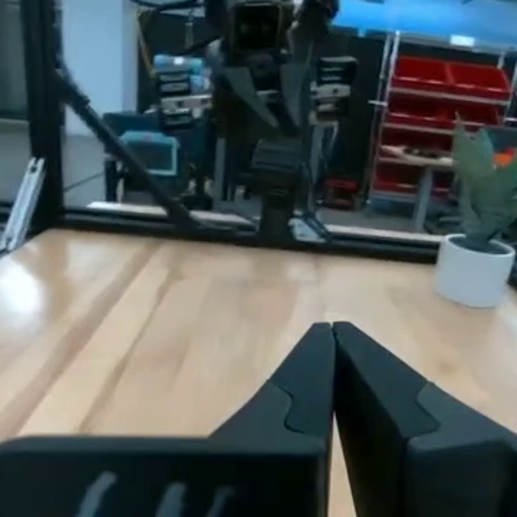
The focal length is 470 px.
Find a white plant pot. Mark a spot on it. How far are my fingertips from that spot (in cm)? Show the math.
Where the fingertips would meet: at (328, 339), depth ≈ 10.9 cm
White plant pot: at (471, 272), depth ≈ 59.0 cm
Ahead = object depth - fingertip depth = 59.0 - 10.9 = 48.1 cm
Right of the fingertips ≈ 23.0 cm
Down from the fingertips ≈ -0.4 cm
Straight-line distance = sqrt(ahead^2 + right^2 + down^2) = sqrt(48.1^2 + 23.0^2 + (-0.4)^2) = 53.3 cm
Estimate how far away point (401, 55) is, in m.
3.981
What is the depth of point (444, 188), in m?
3.731
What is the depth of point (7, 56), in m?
4.847
